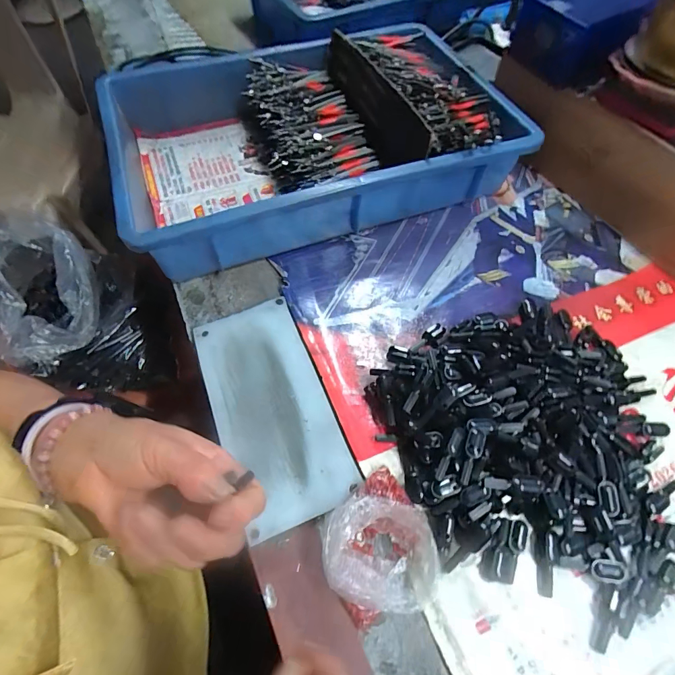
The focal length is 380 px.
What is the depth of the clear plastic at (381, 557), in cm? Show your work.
Edge pixels: (375, 495), (376, 613)
Actual size: about 8.0 cm
Size in the image = sqrt((376 - 375)^2 + (613 - 495)^2) = 118 px
Depth = focal length * actual size / size in the image = 380 * 8.0 / 118 = 25.8 cm
